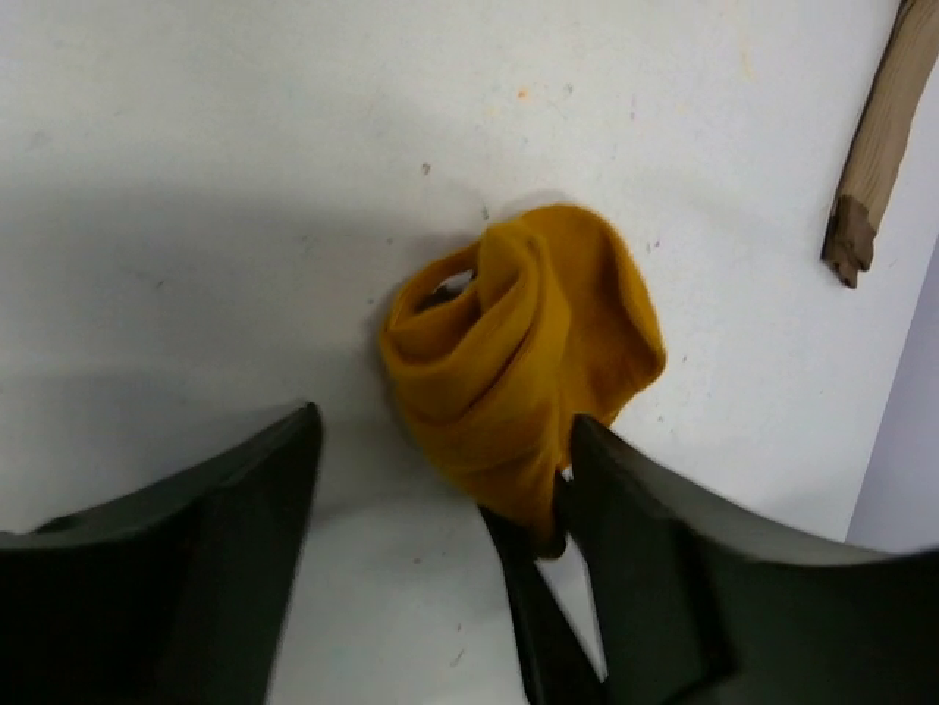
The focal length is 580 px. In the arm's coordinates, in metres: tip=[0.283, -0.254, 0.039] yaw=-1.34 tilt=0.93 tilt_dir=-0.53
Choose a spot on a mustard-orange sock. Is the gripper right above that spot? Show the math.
Mustard-orange sock: at (514, 345)
Going straight down, the gripper lands at: (444, 424)
Offset right in the image ≈ 0.008 m
Offset up in the image ≈ 0.023 m
Image right, in the arm's axes = (cos(yaw), sin(yaw)) = (cos(-1.34), sin(-1.34)) = (0.229, -0.973)
Image up, in the arm's axes = (-sin(yaw), cos(yaw)) = (0.973, 0.229)
Move = offset right × image right + offset up × image up = 0.008 × (0.229, -0.973) + 0.023 × (0.973, 0.229) = (0.024, -0.003) m
Target = tip + move = (0.283, -0.254) + (0.024, -0.003) = (0.307, -0.257) m
Distance to move = √(0.024² + (-0.003)²) = 0.024 m
Lined up (within 0.02 m)? 0.024 ≥ 0.02, so no
